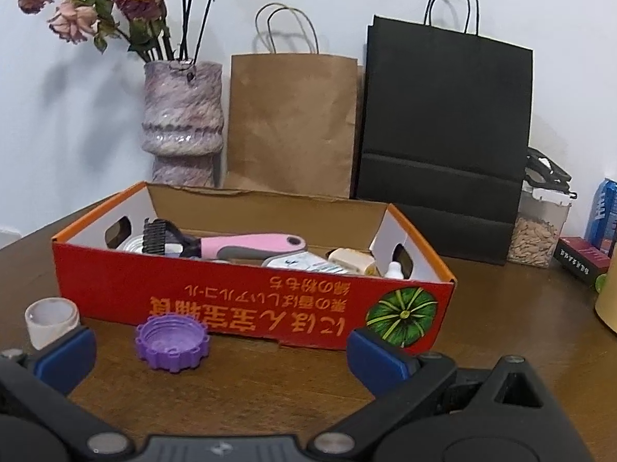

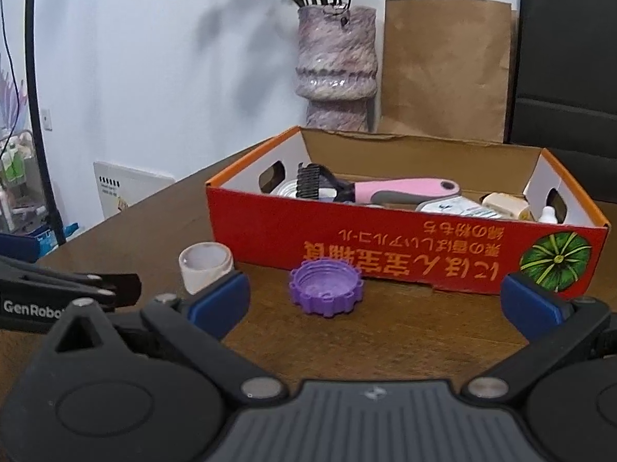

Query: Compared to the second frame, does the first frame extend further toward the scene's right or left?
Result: right
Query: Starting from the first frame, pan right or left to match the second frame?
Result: left
